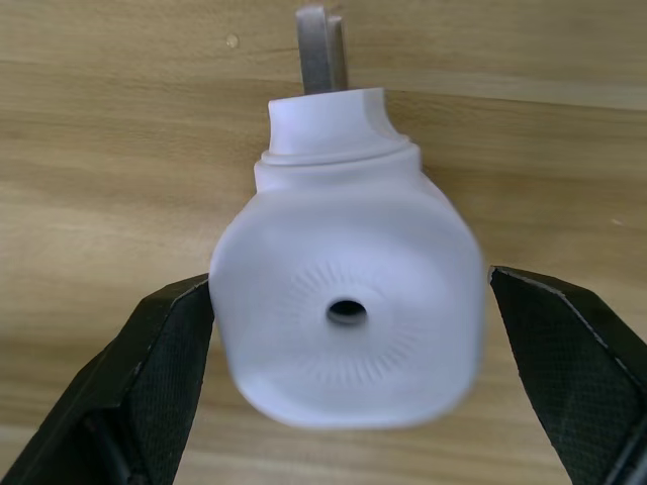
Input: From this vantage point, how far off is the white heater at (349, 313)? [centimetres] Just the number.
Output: 8.6
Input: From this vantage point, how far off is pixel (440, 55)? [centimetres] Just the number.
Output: 9.6
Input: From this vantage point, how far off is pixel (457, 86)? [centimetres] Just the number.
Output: 9.8
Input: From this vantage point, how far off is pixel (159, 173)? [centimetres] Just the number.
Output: 11.4
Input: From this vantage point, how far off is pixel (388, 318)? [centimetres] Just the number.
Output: 8.3
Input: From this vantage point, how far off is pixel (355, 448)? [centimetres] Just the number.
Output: 14.6
